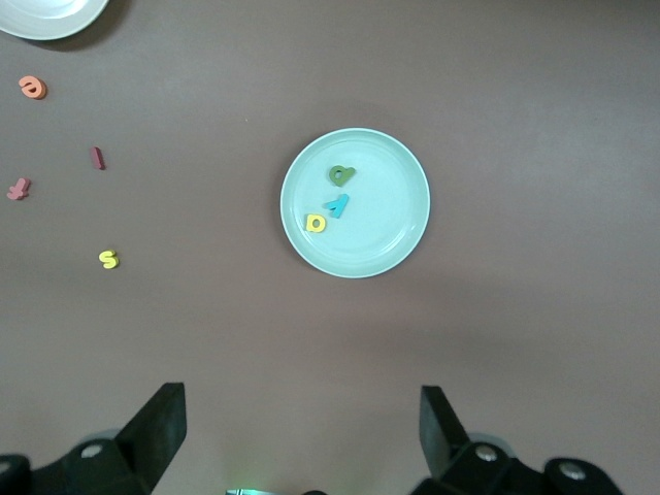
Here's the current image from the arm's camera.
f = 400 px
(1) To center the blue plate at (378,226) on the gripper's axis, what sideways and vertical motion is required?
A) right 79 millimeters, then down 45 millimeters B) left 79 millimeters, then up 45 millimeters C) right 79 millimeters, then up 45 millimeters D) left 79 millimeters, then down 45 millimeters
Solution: C)
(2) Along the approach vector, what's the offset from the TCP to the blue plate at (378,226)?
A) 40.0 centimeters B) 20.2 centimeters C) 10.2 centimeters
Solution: A)
